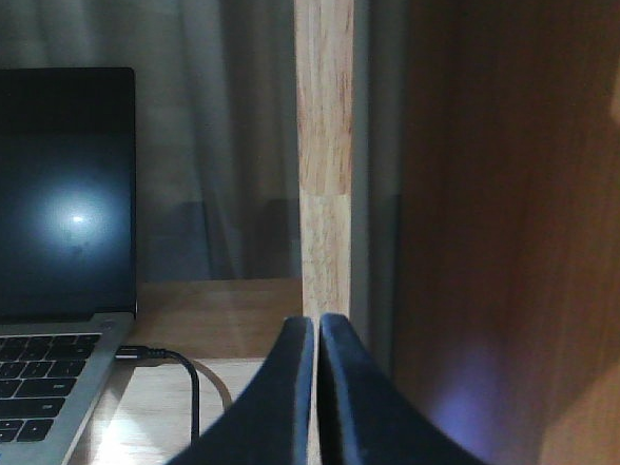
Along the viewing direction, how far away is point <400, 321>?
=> ~727 millimetres
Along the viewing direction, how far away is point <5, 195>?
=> ~467 millimetres
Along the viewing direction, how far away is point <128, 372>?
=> ~429 millimetres
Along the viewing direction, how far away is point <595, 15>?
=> ~286 millimetres
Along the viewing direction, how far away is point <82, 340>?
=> ~435 millimetres
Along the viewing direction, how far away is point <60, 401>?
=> ~361 millimetres
